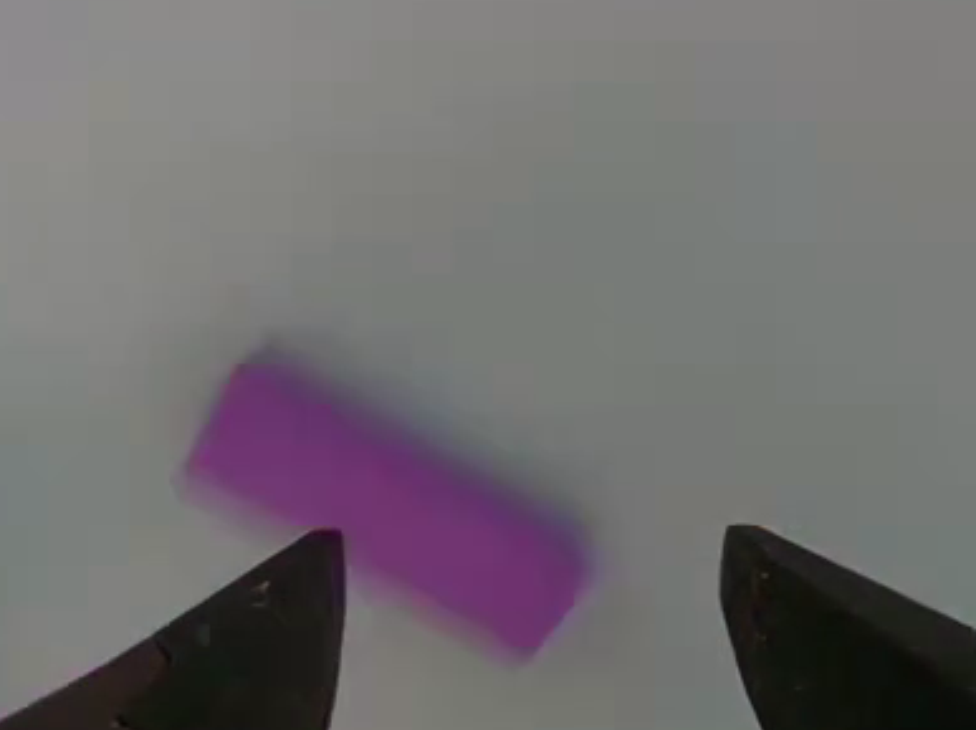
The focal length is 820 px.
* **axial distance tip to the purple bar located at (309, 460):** 0.036 m
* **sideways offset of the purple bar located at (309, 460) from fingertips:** left: 0.037 m
